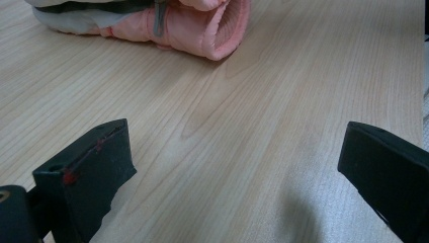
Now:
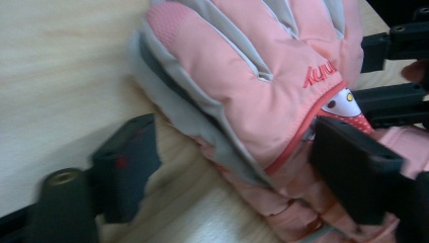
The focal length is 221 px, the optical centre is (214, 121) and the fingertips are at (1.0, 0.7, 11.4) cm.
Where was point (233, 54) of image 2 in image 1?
out of view
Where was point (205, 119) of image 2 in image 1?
[97, 8]
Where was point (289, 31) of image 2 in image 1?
out of view
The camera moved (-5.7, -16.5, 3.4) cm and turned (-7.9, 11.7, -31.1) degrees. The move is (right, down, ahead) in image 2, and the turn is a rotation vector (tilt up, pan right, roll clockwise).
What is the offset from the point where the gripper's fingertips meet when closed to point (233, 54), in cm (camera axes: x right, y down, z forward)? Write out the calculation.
In image 1: out of view, so can't triangulate
Estimated depth ≈ 11.1 cm
Right of the camera = (x - centre x) * depth / focal length = (233 - 214) * 11.1 / 221 = 1.0 cm
Down from the camera = (y - centre y) * depth / focal length = (54 - 121) * 11.1 / 221 = -3.4 cm
From the fingertips = (right, down, depth) - fingertips = (1.0, -3.4, 11.1) - (1.0, 0.7, 11.4) = (0.0, -4.1, -0.3) cm
Would the fingertips close on that exact spot? no
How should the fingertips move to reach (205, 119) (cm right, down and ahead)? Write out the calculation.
In image 1: (97, 8)
Lens distortion: small
With the camera's turn undone = (97, 8) rotated by (7.9, -11.7, 31.1) degrees = (124, -119)
Disparity in y = -119 - 119 = -238 px
Pixels from centre = -119 - 121 = -240 px
Depth = (focal length * move down - pixels from centre * move ahead) / disparity = (221 * (-16.5) - (-240) * 3.4) / (-238) = (-3646.5 - (-816)) / (-238) = -2830.5 / (-238) = 11.9 cm
Right of the camera = (x - centre x) * depth / focal length = (205 - 214) * 11.9 / 221 = -0.5 cm
Down from the camera = (y - centre y) * depth / focal length = (119 - 121) * 11.9 / 221 = -0.1 cm
From the fingertips = (right, down, depth) - fingertips = (-0.5, -0.1, 11.9) - (1.0, 0.7, 11.4) = (-1.5, -0.8, 0.5) cm
Would the fingertips close on that exact spot? maybe
